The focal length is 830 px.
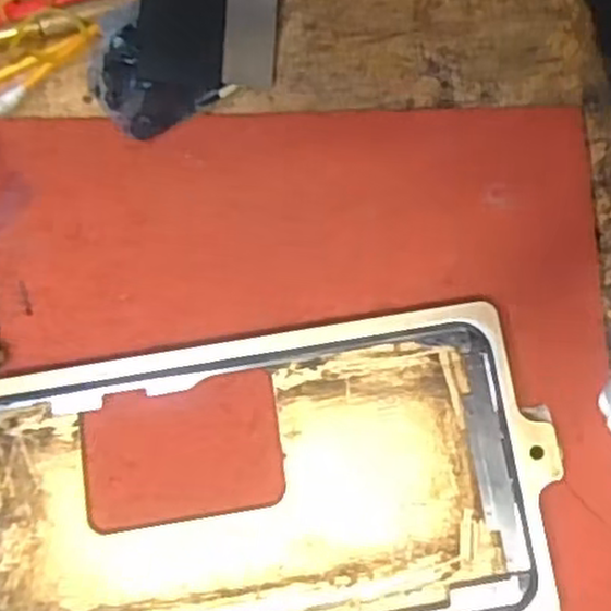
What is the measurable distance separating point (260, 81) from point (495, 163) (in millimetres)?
76

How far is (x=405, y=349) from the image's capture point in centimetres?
23.4

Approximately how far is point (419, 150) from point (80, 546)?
144mm

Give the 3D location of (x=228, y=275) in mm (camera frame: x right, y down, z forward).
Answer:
(-22, -9, 243)

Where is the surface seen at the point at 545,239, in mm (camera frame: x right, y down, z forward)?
(69, -19, 237)

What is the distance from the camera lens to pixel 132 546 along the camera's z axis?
23.2 cm

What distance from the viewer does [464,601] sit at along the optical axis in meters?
0.22

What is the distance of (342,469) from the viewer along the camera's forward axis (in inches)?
9.08

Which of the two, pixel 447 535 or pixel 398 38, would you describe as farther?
pixel 398 38

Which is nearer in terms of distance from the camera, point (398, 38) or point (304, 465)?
point (304, 465)

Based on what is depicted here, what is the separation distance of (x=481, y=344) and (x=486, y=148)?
2.30 inches

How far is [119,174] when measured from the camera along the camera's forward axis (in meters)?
0.25

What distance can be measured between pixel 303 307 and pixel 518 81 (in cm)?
9.7

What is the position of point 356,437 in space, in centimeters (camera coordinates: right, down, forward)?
(1.4, 3.5, 23.2)

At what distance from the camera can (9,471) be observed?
0.24 meters

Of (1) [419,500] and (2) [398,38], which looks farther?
(2) [398,38]

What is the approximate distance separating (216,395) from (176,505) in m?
0.03

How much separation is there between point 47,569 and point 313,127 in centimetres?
14.2

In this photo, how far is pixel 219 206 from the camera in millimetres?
245

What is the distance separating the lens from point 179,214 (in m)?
0.24

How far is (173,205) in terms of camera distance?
0.24 metres
